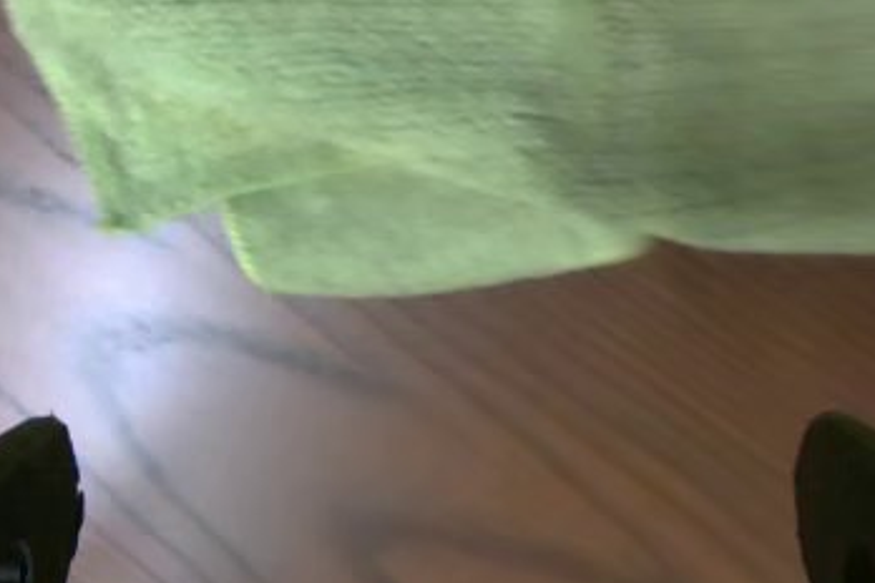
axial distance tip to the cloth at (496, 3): 5.9 in
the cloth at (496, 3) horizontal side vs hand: right
